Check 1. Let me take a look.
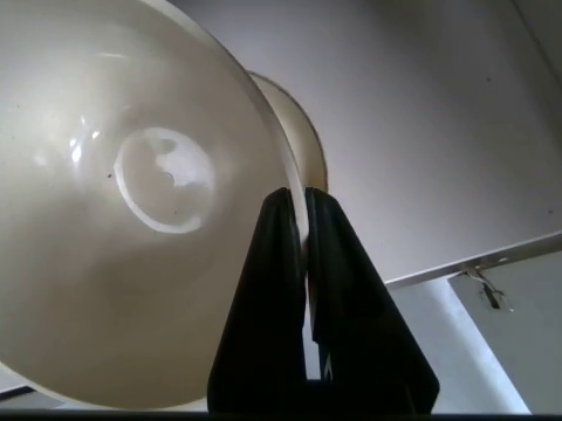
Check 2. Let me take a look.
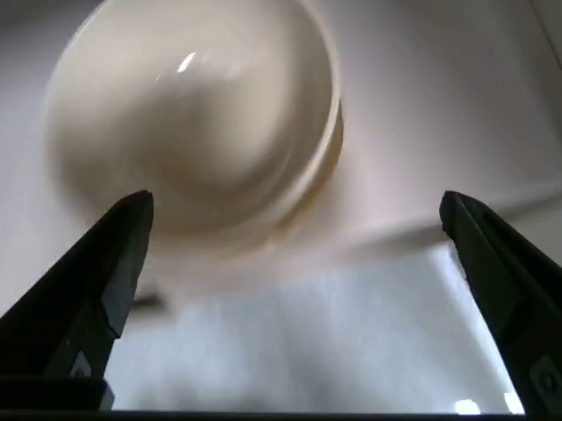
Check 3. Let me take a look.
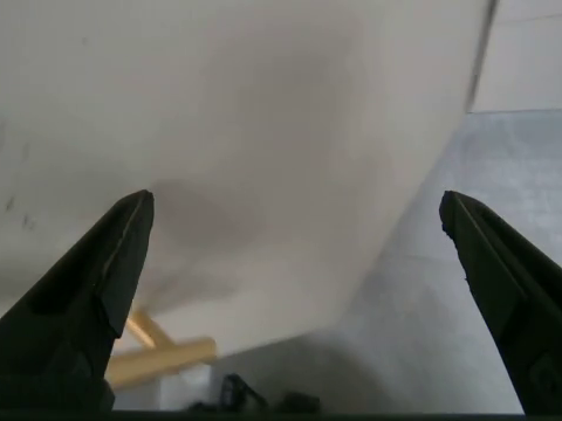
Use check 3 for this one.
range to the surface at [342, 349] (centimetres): 67.1
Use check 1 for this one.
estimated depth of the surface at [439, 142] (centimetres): 19.1
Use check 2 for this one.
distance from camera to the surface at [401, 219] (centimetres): 20.9
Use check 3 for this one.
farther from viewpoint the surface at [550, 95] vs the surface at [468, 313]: surface at [468, 313]
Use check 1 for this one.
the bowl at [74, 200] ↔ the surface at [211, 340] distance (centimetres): 8.7
